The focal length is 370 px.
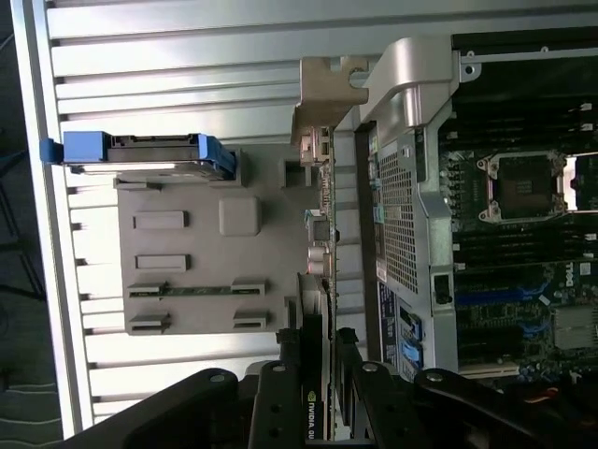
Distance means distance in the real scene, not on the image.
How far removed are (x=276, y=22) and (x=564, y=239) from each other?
39.4 centimetres

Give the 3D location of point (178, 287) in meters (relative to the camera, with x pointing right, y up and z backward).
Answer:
(-0.131, -0.064, -0.403)

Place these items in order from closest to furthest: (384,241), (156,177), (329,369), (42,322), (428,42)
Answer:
1. (329,369)
2. (428,42)
3. (156,177)
4. (384,241)
5. (42,322)

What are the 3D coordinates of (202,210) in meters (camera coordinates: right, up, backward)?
(-0.104, 0.020, -0.402)

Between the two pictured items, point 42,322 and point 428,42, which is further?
point 42,322

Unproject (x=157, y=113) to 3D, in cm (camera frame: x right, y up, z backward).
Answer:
(-15.5, 12.7, -40.3)

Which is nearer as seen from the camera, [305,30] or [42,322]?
[305,30]

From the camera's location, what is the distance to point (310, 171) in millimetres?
365

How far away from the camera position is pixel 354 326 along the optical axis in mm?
417

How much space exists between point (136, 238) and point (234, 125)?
0.538 ft

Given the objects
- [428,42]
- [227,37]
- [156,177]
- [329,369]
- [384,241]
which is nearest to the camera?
[329,369]

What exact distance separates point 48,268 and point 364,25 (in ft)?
1.46

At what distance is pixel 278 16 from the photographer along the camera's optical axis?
39.6cm

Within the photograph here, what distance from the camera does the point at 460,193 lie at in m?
0.39

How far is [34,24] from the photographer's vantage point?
0.40m

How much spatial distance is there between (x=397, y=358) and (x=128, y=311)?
11.77 inches

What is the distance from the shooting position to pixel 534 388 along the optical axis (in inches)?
15.48

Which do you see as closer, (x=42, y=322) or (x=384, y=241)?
(x=384, y=241)

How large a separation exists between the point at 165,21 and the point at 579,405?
57.9 centimetres

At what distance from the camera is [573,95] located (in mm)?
381

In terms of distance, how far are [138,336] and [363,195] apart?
0.976 feet

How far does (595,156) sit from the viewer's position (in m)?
0.39

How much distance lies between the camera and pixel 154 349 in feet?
1.37
